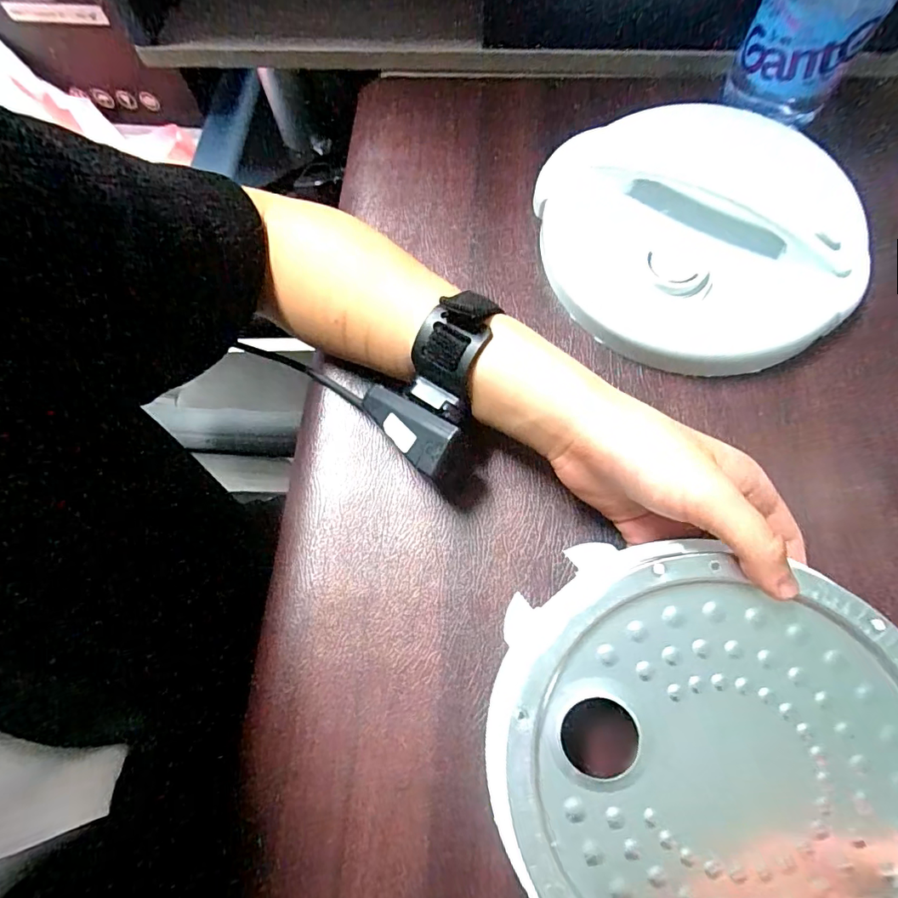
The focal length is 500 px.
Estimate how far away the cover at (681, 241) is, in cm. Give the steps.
Edge pixels: (539, 239), (869, 239)
Physical size ≈ 22.1 cm
Size in the image = 869 − 539 = 330 px
Distance = focal length × physical size ÷ size in the image = 500 × 22.1 ÷ 330 = 33.5 cm
